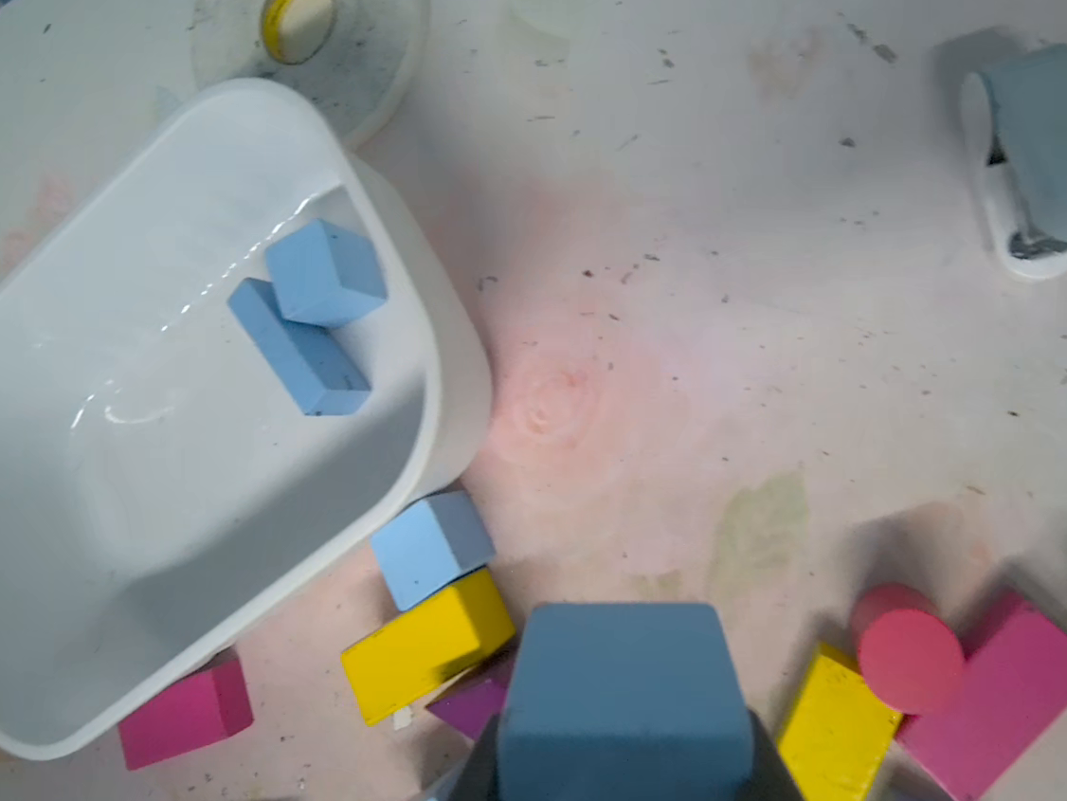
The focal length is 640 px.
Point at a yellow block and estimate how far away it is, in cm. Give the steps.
Pixel: (451, 631)
Edges: (353, 690), (503, 600)
Size in the image = √((503 − 353)² + (690 − 600)²) = 175 px
Actual size ≈ 6.5 cm
Distance from the camera = focal length × actual size / size in the image = 640 × 6.5 / 175 = 23.8 cm
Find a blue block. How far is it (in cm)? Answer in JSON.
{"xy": [312, 367], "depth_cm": 25.7}
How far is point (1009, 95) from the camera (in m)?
0.19
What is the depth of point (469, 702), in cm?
22.6
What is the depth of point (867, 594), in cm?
22.2
